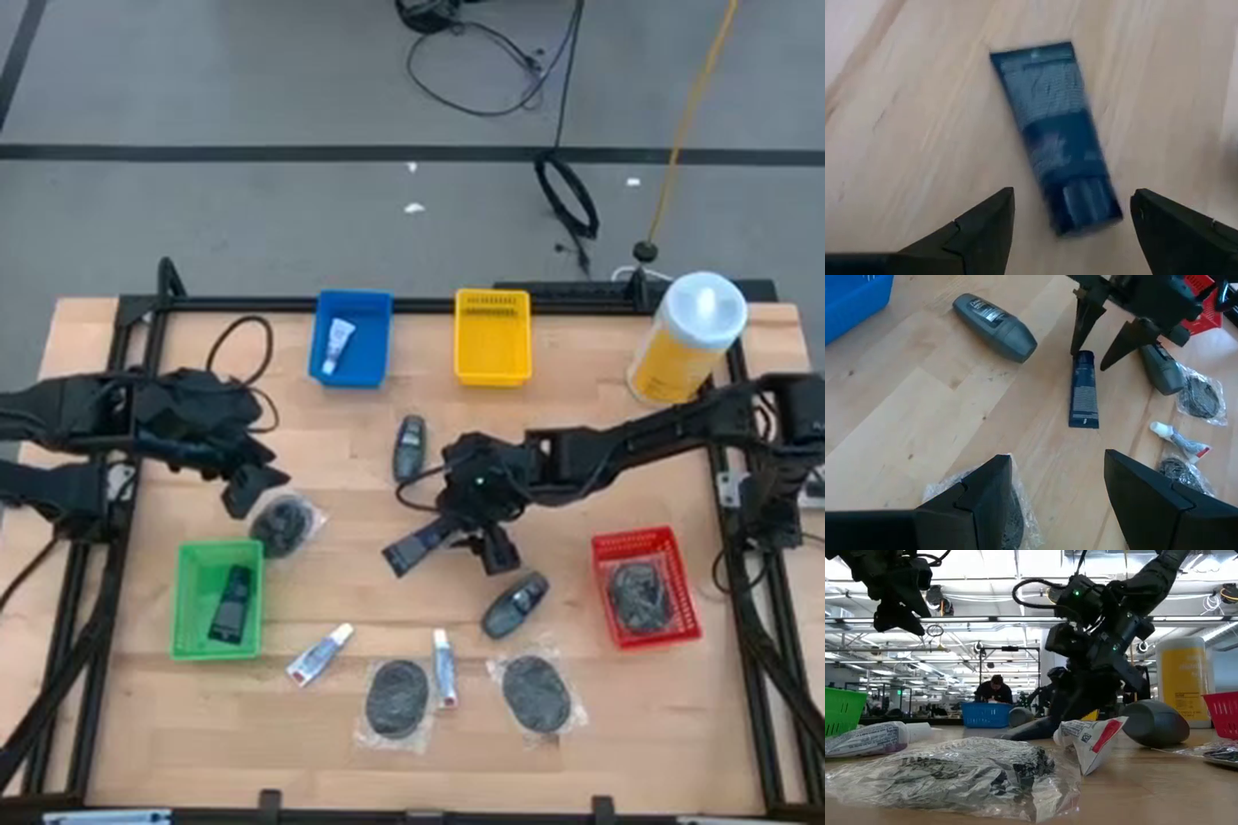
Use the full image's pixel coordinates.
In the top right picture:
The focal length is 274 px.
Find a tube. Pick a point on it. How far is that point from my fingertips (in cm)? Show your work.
Where the fingertips would meet: at (1072, 198), depth ≈ 10.9 cm
Tube: at (1054, 137), depth ≈ 11.1 cm
Ahead = object depth − fingertip depth = 11.1 − 10.9 = 0.2 cm
Right of the fingertips ≈ -0.7 cm
Down from the fingertips ≈ -2.4 cm
Distance = √(ahead² + right² + down²) = √(0.2² + (-0.7)² + (-2.4)²) = 2.5 cm
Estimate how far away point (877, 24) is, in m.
0.145
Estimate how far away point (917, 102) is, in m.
0.133
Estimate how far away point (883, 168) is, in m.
0.123
